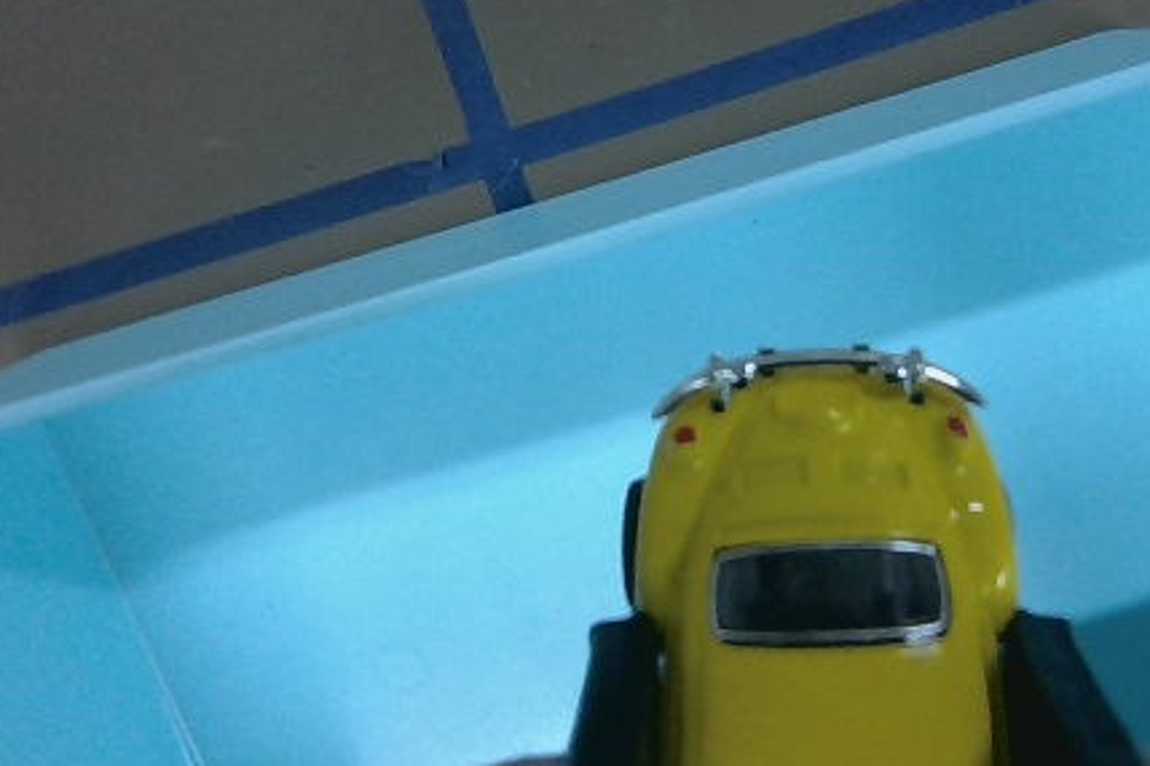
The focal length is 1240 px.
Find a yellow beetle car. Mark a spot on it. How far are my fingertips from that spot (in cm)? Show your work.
Where the fingertips would meet: pixel (831, 698), depth ≈ 16.0 cm
Yellow beetle car: pixel (818, 520), depth ≈ 14.1 cm
Ahead = object depth - fingertip depth = 14.1 - 16.0 = -1.9 cm
Right of the fingertips ≈ -0.3 cm
Down from the fingertips ≈ -2.7 cm
Total distance = √(ahead² + right² + down²) = √((-1.9)² + (-0.3)² + (-2.7)²) = 3.3 cm
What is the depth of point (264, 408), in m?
0.322
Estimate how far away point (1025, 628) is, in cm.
15.0
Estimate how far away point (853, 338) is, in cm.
32.5
